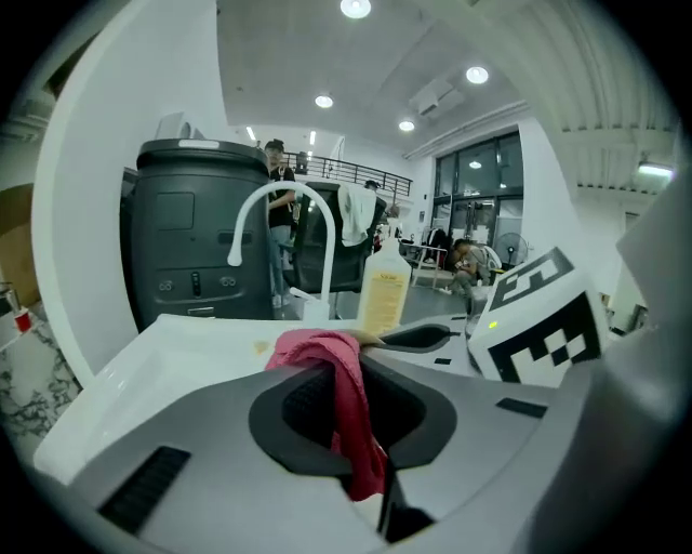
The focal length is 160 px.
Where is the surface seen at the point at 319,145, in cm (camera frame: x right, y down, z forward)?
(-92.0, -446.1, 465.8)

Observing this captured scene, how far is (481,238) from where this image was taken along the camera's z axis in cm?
368.2

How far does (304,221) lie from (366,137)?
6220 mm

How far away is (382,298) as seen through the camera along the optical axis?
34.8 cm

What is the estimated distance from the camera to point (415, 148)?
5.086m

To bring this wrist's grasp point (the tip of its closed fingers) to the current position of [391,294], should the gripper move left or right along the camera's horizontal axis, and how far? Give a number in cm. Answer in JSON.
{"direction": "right", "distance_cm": 9.0}

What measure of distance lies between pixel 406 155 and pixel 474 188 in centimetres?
304.8

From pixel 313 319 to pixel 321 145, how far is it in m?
6.338

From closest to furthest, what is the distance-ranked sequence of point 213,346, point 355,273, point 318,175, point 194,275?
point 213,346, point 194,275, point 355,273, point 318,175

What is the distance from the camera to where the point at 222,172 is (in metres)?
0.421

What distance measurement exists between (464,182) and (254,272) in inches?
242.38

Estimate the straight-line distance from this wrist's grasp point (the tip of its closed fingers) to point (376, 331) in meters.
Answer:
0.277

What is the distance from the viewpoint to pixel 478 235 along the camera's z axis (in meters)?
3.777

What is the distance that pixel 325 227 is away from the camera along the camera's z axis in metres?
0.851

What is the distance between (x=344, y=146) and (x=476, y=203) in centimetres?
465.3

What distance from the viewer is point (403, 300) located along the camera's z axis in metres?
0.351

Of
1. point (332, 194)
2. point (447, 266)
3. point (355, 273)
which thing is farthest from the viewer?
point (447, 266)

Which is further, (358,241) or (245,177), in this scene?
(358,241)

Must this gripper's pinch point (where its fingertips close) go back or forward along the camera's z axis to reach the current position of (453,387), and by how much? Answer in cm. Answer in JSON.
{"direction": "back", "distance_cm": 5.4}

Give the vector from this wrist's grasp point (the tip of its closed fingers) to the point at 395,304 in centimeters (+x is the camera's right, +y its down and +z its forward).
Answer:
(10.0, 1.0, 24.0)

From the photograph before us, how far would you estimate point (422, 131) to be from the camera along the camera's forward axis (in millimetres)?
4261

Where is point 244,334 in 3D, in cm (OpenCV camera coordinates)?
(-25.4, 14.7, 35.7)

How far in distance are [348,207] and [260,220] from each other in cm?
41.2

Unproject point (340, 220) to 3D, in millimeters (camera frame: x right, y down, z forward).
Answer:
(-34, -298, 840)

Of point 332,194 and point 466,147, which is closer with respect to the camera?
point 332,194

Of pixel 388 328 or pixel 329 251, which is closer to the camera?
pixel 329 251

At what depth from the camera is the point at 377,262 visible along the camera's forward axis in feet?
1.106
